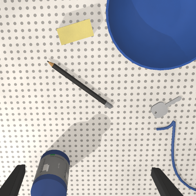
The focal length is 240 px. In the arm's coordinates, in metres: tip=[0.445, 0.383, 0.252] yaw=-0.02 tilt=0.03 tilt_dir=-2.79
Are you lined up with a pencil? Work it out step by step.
Pencil: at (80, 85)
Where the gripper would land: (86, 78)
Error right in the picture: about -0.010 m
Error up in the picture: about -0.009 m
Picture right, in the arm's axes = (cos(yaw), sin(yaw)) = (cos(-0.02), sin(-0.02)) = (1.000, -0.020)
Picture up, in the arm's axes = (-sin(yaw), cos(yaw)) = (0.020, 1.000)
Move = error right * picture right + error up * picture up = -0.010 * (1.000, -0.020) + (-0.009) * (0.020, 1.000) = (-0.010, -0.009) m
Target = tip + move = (0.445, 0.383) + (-0.010, -0.009) = (0.435, 0.374) m
Distance to move = sqrt((-0.010)^2 + (-0.009)^2) = 0.013 m
Lined up (within 0.02 m)? 0.013 < 0.02, so yes
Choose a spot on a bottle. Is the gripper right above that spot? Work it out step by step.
Bottle: at (52, 174)
Where the gripper would land: (86, 78)
Error right in the picture: about -0.050 m
Error up in the picture: about -0.139 m
Picture right, in the arm's axes = (cos(yaw), sin(yaw)) = (cos(-0.02), sin(-0.02)) = (1.000, -0.020)
Picture up, in the arm's axes = (-sin(yaw), cos(yaw)) = (0.020, 1.000)
Move = error right * picture right + error up * picture up = -0.050 * (1.000, -0.020) + (-0.139) * (0.020, 1.000) = (-0.053, -0.138) m
Target = tip + move = (0.445, 0.383) + (-0.053, -0.138) = (0.392, 0.245) m
Distance to move = sqrt((-0.053)^2 + (-0.138)^2) = 0.148 m
Lined up (within 0.02 m)? 0.148 >= 0.02, so no
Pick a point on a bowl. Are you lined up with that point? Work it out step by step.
Bowl: at (165, 29)
Where the gripper would land: (86, 78)
Error right in the picture: about 0.117 m
Error up in the picture: about 0.081 m
Picture right, in the arm's axes = (cos(yaw), sin(yaw)) = (cos(-0.02), sin(-0.02)) = (1.000, -0.020)
Picture up, in the arm's axes = (-sin(yaw), cos(yaw)) = (0.020, 1.000)
Move = error right * picture right + error up * picture up = 0.117 * (1.000, -0.020) + 0.081 * (0.020, 1.000) = (0.119, 0.079) m
Target = tip + move = (0.445, 0.383) + (0.119, 0.079) = (0.564, 0.462) m
Distance to move = sqrt(0.119^2 + 0.079^2) = 0.143 m
Lined up (within 0.02 m)? 0.143 >= 0.02, so no
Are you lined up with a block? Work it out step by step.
Block: at (75, 32)
Where the gripper would land: (86, 78)
Error right in the picture: about -0.021 m
Error up in the picture: about 0.076 m
Picture right, in the arm's axes = (cos(yaw), sin(yaw)) = (cos(-0.02), sin(-0.02)) = (1.000, -0.020)
Picture up, in the arm's axes = (-sin(yaw), cos(yaw)) = (0.020, 1.000)
Move = error right * picture right + error up * picture up = -0.021 * (1.000, -0.020) + 0.076 * (0.020, 1.000) = (-0.019, 0.076) m
Target = tip + move = (0.445, 0.383) + (-0.019, 0.076) = (0.426, 0.459) m
Distance to move = sqrt((-0.019)^2 + 0.076^2) = 0.078 m
Lined up (within 0.02 m)? 0.078 >= 0.02, so no
